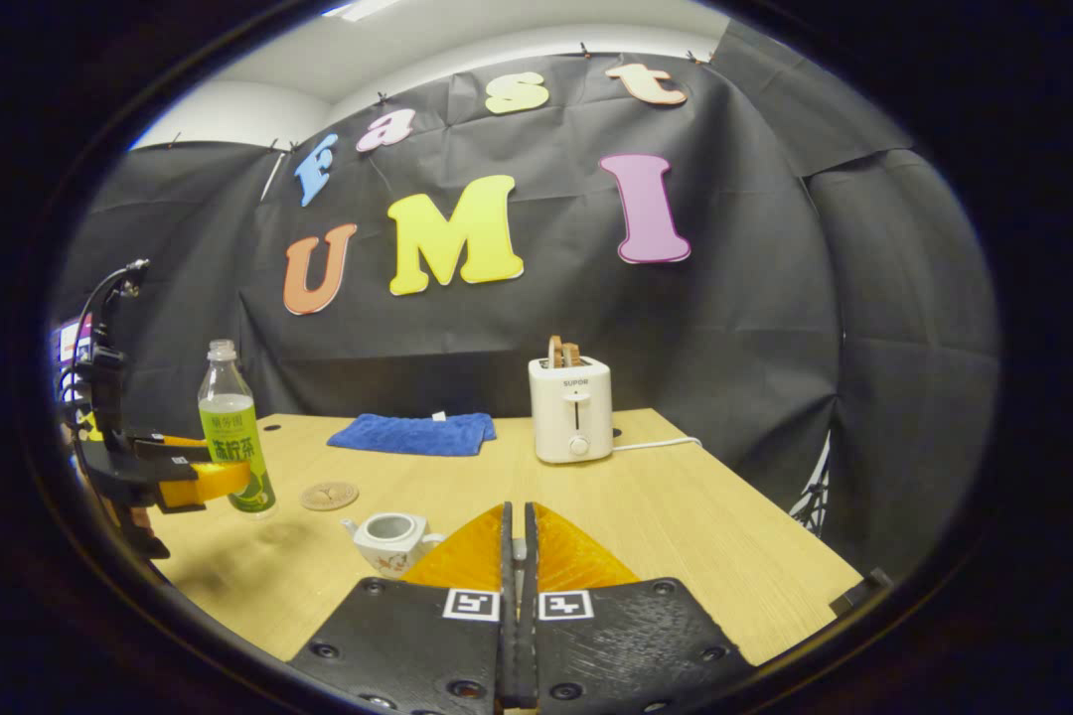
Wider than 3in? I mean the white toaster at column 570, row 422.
Yes
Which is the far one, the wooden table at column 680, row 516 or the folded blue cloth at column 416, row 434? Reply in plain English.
That's the folded blue cloth.
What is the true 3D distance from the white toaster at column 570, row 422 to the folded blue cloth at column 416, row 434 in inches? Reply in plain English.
roughly 13.2in
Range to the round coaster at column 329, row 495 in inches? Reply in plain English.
Its depth is about 15.7in.
